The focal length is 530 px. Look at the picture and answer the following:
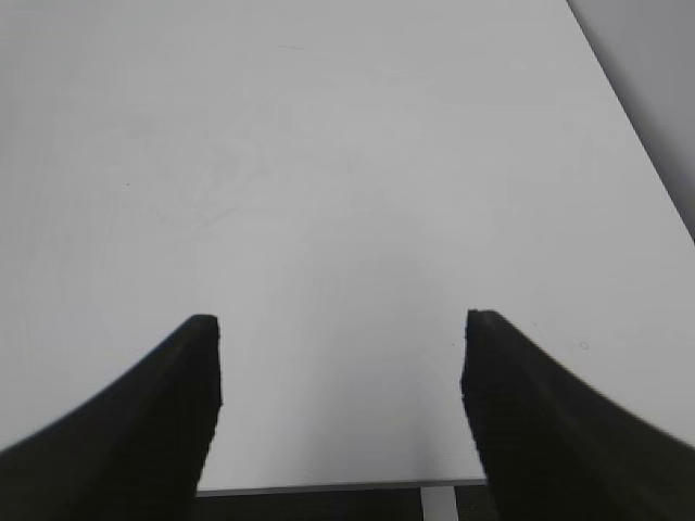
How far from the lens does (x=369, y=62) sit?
572mm

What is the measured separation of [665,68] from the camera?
523 millimetres

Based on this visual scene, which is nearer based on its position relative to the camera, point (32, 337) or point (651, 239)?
point (32, 337)

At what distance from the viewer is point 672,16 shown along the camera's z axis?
1.670 ft

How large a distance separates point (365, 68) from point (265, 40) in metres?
0.120

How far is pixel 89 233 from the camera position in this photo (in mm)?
428

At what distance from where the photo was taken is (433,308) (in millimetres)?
392

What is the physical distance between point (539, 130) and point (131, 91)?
1.315 feet

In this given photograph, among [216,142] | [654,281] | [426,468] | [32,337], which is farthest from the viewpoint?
[216,142]

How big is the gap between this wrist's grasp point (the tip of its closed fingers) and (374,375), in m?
0.250

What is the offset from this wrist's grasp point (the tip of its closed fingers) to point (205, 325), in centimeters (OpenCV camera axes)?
(-2.8, -0.8, -1.2)

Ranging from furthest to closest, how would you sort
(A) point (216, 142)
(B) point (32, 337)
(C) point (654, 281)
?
1. (A) point (216, 142)
2. (C) point (654, 281)
3. (B) point (32, 337)

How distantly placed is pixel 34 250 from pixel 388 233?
27.7cm

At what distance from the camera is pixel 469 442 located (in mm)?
336

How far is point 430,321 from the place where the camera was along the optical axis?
0.386 meters

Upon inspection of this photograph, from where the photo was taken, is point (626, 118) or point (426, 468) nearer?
point (426, 468)

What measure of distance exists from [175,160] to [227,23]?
220 millimetres

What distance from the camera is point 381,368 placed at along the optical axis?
1.194ft

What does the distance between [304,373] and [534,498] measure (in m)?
0.287

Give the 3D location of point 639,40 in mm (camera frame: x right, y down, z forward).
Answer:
(300, -208, 558)

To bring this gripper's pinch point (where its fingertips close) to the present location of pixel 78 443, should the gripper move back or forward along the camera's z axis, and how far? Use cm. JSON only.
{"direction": "back", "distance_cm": 4.9}

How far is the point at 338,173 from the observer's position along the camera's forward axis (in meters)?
0.473

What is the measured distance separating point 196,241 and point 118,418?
0.359m

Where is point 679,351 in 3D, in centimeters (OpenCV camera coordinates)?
(23.0, 7.7, 37.6)

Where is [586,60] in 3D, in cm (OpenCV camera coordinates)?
(25.6, -19.5, 58.0)

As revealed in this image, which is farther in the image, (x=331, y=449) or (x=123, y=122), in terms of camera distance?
(x=123, y=122)

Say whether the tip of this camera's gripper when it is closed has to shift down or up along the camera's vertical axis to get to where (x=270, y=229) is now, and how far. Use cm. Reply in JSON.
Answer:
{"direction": "up", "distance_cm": 3.5}
